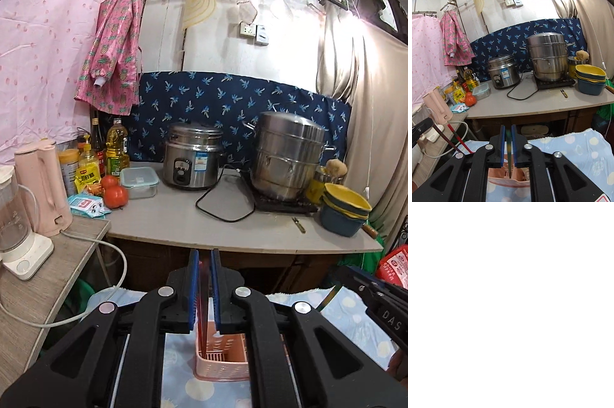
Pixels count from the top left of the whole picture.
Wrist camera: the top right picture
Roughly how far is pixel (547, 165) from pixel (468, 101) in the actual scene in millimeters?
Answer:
720 mm
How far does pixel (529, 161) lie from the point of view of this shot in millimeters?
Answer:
64 mm
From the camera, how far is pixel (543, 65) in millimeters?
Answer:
556 mm
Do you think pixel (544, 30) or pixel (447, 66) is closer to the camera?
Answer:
Pixel (544, 30)
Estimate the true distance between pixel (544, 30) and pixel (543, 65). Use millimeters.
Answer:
476 mm
